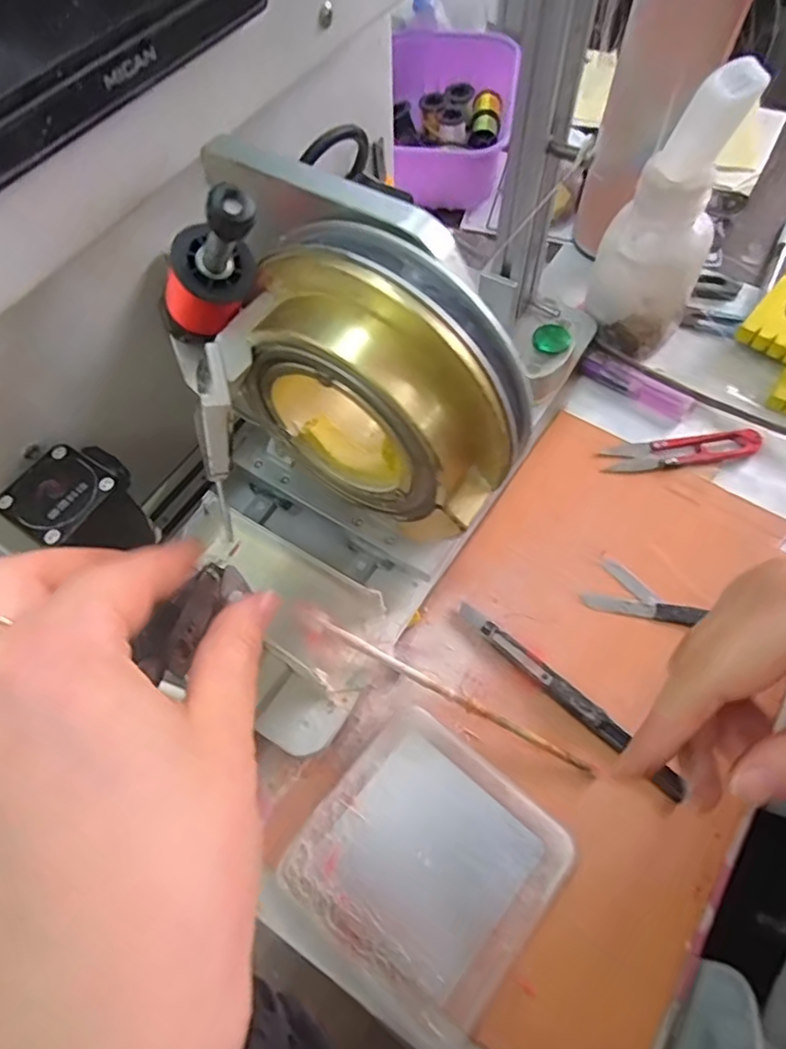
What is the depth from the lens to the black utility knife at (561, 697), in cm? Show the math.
Opposite edges: (460, 605), (683, 795)
Actual span across the view ≈ 15.6 cm
Span in pixels = √((683 - 460)² + (795 - 605)²) = 293 px
Focal length ≈ 600 px
Depth = focal length · actual span / span in pixels = 600 · 15.6 / 293 = 31.9 cm
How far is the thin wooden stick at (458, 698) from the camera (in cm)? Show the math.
Opposite edges: (302, 616), (590, 764)
Actual span across the view ≈ 16.6 cm
Span in pixels = √((590 - 302)² + (764 - 616)²) = 324 px
Depth = focal length · actual span / span in pixels = 600 · 16.6 / 324 = 30.7 cm
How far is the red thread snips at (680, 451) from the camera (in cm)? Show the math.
Opposite edges: (599, 457), (762, 437)
Actual span across the view ≈ 10.6 cm
Span in pixels = √((762 - 599)² + (457 - 437)²) = 164 px
Depth = focal length · actual span / span in pixels = 600 · 10.6 / 164 = 38.8 cm
